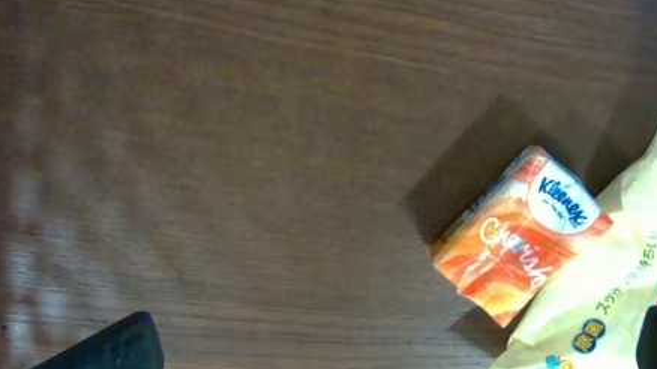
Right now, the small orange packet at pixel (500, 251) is 14.0 centimeters from the gripper tips.
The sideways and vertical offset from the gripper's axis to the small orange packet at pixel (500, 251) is 4.6 centimeters right and 6.5 centimeters down.
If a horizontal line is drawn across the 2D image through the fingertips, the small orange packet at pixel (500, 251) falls above it.
